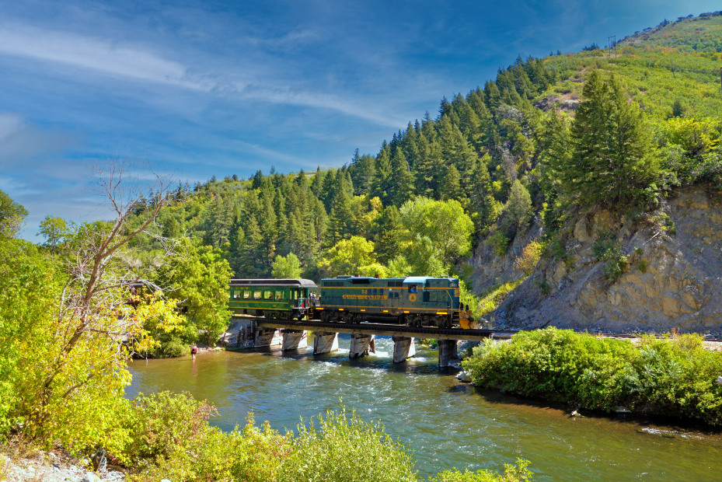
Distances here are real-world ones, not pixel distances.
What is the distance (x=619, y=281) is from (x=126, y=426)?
3491cm

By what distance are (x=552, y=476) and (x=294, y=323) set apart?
31.3 meters

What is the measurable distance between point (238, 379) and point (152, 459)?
757 inches

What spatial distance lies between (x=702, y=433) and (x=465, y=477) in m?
16.0

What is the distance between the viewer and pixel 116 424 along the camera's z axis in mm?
12711

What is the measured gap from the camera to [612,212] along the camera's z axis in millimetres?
38625

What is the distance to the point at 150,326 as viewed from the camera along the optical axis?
140ft

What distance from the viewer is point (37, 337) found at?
37.3 feet

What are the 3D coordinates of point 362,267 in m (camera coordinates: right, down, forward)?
(0.28, 4.81, 77.94)

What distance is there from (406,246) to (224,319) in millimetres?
33295

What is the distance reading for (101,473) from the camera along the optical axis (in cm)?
1252

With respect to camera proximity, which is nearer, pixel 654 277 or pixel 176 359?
pixel 654 277

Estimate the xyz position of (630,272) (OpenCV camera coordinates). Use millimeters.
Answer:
(21181, 2472, 34156)

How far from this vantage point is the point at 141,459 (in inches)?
546

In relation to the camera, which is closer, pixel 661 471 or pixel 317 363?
pixel 661 471

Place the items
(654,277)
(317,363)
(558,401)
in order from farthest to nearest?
1. (317,363)
2. (654,277)
3. (558,401)

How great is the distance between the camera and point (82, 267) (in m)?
10.7

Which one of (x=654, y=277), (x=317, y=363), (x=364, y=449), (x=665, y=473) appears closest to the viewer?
(x=364, y=449)

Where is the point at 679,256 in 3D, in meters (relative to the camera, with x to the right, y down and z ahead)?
(24.00, 1.14, 32.75)

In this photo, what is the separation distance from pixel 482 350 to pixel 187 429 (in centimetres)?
1985

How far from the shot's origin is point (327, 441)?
9.39m

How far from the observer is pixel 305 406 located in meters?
25.0
